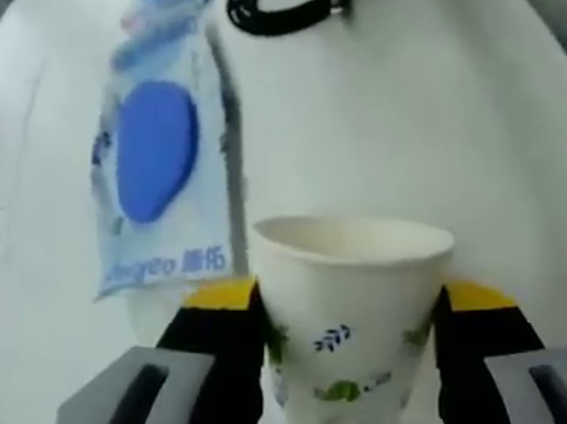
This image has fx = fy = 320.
Operator: Guess how far the point at <103, 108> is from the lens. Round it. Write numbers in words.
Robot: twenty-four centimetres
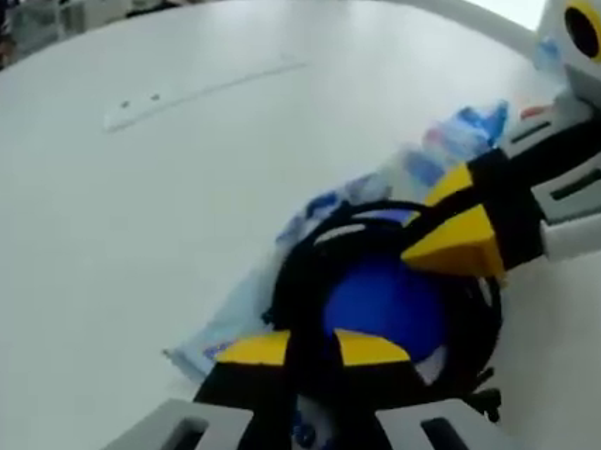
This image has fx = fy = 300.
Operator: Guess how far the point at <490, 134> is from the lens. Round it. Write numbers in words.
Robot: twenty-three centimetres
